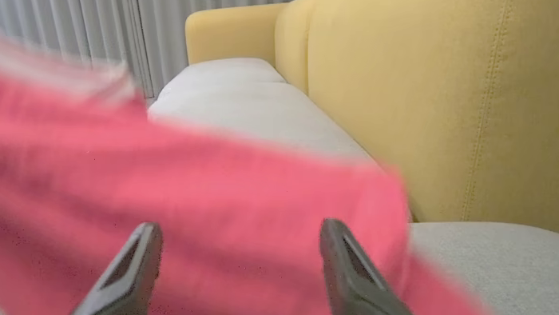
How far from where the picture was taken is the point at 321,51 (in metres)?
1.339

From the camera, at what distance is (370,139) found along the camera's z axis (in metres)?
0.858

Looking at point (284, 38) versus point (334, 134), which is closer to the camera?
point (334, 134)

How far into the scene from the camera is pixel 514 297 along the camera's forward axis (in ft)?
0.981

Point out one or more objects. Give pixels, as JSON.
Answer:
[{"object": "red cloth", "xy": [171, 187]}]

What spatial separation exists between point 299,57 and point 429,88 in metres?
1.150

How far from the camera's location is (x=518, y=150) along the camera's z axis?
0.521m

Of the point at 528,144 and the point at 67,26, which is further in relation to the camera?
the point at 67,26

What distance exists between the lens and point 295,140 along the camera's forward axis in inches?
30.01

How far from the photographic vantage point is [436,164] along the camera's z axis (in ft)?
1.947

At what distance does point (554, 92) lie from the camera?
500mm

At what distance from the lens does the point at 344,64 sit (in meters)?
1.056

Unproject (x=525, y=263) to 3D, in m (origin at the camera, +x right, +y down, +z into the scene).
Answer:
(0.209, 0.091, 0.348)

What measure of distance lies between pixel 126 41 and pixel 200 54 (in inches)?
45.84

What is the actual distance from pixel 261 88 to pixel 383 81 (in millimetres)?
655

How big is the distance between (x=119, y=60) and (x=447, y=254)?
11.789 ft

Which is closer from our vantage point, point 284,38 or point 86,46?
point 284,38

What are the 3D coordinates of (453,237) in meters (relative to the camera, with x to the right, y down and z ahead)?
(0.169, 0.079, 0.398)
